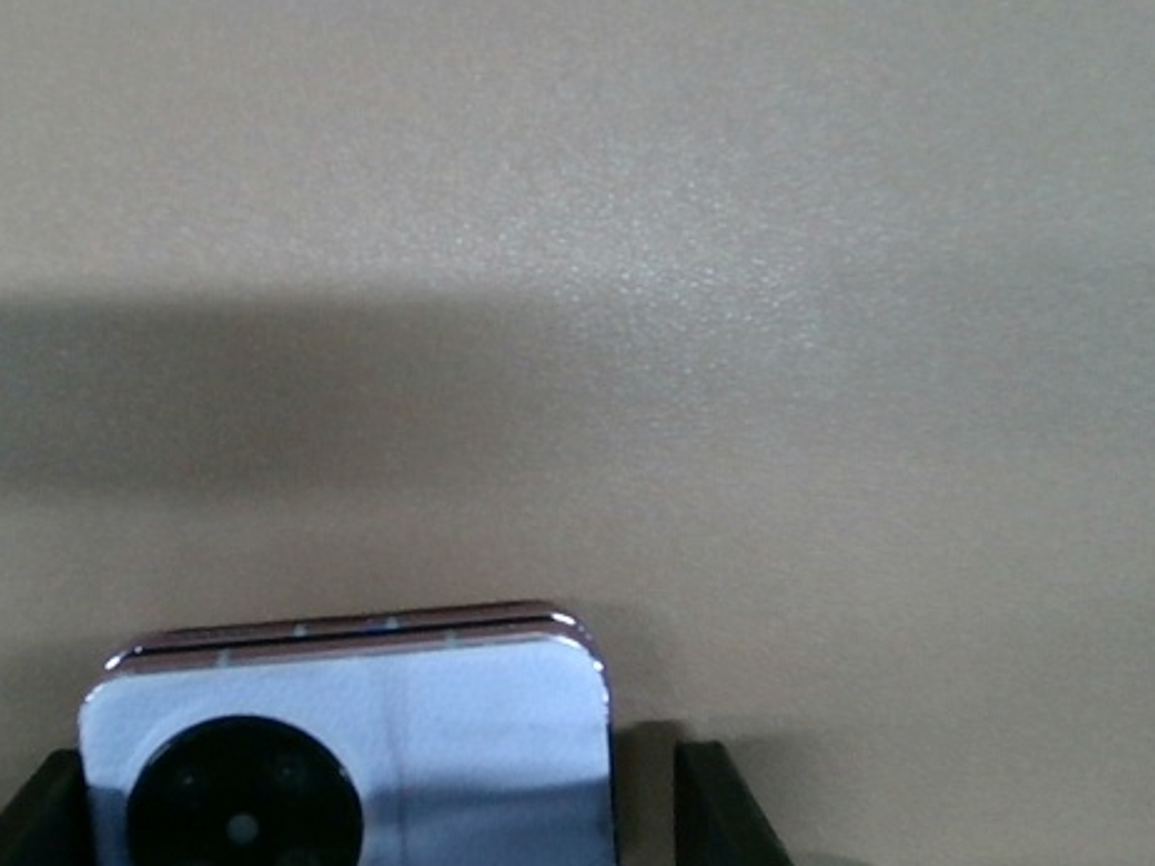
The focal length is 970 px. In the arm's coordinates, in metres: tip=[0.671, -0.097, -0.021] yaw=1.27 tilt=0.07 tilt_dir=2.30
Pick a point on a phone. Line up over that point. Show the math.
Phone: at (352, 812)
Spot straight below the gripper: (391, 762)
Gap right in the image ≈ -0.004 m
Gap up in the image ≈ 0.006 m (measured parallel to the ground, though from here the point appears below the landing spot)
Image right, in the arm's axes = (cos(yaw), sin(yaw)) = (cos(1.27), sin(1.27)) = (0.296, 0.955)
Image up, in the arm's axes = (-sin(yaw), cos(yaw)) = (-0.955, 0.296)
Move = gap right * image right + gap up * image up = -0.004 * (0.296, 0.955) + 0.006 * (-0.955, 0.296) = (-0.007, -0.002) m
Target = tip + move = (0.671, -0.097) + (-0.007, -0.002) = (0.664, -0.099) m
Length of the move = sqrt((-0.007)^2 + (-0.002)^2) = 0.007 m
Lined up to begin with (within 0.02 m)? 0.007 < 0.02, so yes
